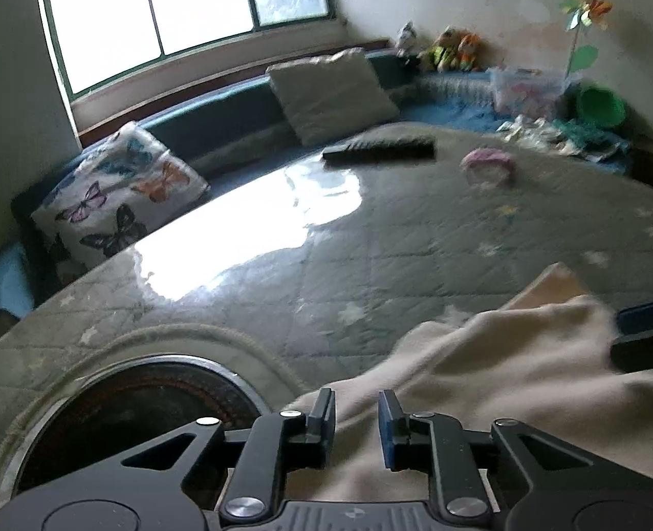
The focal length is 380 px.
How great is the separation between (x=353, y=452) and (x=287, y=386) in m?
0.08

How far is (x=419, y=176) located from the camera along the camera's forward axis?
1.450 feet

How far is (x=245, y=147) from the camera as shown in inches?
69.58

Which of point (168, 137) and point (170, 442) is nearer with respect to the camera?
point (170, 442)

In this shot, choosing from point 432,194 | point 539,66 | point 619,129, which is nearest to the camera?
point 432,194

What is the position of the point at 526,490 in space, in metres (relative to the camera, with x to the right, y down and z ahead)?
(0.038, 0.043, 0.057)

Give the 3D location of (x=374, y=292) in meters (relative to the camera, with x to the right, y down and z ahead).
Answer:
(0.035, 0.020, 0.281)

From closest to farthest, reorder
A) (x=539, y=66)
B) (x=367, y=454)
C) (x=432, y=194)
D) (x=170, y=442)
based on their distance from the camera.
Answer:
1. (x=170, y=442)
2. (x=367, y=454)
3. (x=432, y=194)
4. (x=539, y=66)

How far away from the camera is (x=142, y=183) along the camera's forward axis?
1317 mm

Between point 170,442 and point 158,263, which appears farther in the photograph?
point 158,263

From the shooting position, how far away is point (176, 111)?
1591mm

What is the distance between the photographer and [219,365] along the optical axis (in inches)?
10.04

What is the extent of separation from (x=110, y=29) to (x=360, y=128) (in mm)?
1778

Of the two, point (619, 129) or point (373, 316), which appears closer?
point (373, 316)

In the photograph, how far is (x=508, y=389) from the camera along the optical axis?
6.54 inches

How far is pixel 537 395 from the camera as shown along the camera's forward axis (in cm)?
15.8

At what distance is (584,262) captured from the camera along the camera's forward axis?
25.7 centimetres

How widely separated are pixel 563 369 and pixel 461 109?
6.474ft

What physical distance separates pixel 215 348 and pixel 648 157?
5.750 ft

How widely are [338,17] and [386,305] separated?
3069 millimetres

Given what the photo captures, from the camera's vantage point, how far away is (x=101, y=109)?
1.90 meters

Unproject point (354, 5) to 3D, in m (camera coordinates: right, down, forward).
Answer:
(0.166, -1.977, 2.388)

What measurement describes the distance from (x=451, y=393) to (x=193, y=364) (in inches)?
7.18
